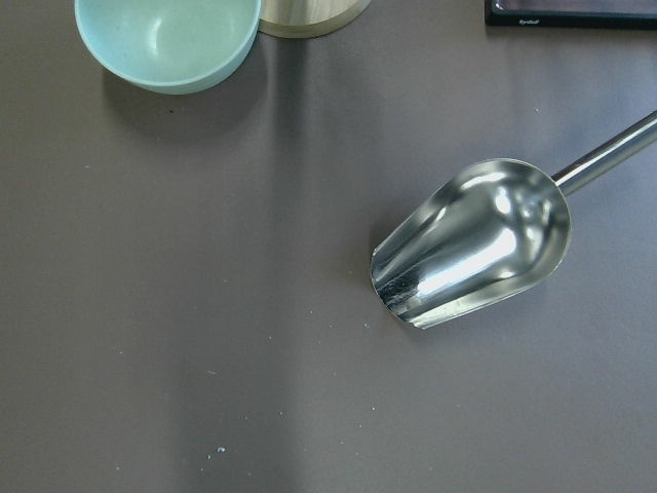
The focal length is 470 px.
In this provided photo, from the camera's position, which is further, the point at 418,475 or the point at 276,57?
the point at 276,57

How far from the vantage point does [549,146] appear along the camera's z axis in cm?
38.8

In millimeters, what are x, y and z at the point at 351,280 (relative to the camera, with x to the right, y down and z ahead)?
(17, 28, 375)

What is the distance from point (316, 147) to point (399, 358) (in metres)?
0.181

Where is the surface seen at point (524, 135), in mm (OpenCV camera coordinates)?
(159, -90, 389)

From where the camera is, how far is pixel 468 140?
38.9 centimetres

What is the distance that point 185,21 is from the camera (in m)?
0.390

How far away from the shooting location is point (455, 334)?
370 millimetres

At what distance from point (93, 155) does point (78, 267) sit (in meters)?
0.091

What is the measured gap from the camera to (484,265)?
1.164ft

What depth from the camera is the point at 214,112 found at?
0.391 metres

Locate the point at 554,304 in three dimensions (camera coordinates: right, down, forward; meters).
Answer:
(0.177, 0.047, 0.373)

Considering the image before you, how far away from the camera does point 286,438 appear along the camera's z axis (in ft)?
1.183

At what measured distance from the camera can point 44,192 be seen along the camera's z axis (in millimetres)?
382

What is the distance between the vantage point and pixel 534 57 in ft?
1.303

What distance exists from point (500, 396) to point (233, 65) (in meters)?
0.321

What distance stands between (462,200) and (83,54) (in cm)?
33.3

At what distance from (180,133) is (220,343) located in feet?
0.569

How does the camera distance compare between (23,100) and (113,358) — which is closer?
(113,358)

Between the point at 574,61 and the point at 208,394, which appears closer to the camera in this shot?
the point at 208,394

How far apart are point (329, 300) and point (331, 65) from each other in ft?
0.640
